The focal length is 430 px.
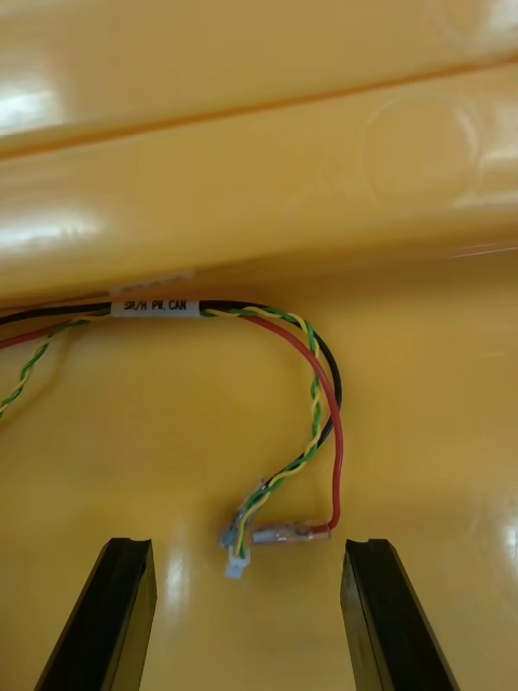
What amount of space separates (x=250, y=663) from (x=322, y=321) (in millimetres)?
109

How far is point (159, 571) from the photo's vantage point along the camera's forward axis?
0.13 m

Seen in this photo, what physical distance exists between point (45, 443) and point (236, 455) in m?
0.06

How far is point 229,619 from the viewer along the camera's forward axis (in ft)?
0.42

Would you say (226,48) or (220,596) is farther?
(220,596)

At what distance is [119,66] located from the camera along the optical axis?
0.10 m

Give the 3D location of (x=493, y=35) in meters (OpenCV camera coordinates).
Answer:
(0.055, -0.070, 0.095)

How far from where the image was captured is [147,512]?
125 mm

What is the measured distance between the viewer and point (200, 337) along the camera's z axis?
0.375 ft

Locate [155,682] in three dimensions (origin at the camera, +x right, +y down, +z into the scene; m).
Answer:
(-0.030, 0.109, 0.136)

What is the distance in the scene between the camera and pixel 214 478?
0.12m

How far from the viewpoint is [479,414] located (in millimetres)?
112

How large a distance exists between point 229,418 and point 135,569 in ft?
0.14

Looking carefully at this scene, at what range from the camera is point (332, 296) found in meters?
0.11

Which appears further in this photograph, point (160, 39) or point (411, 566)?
point (411, 566)

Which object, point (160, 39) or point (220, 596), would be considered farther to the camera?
point (220, 596)

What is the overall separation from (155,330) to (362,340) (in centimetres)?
5.5

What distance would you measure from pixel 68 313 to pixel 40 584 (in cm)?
8.7

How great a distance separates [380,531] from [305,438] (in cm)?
3.5

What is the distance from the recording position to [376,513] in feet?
0.39

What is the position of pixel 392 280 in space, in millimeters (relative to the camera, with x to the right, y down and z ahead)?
(36, -16, 107)
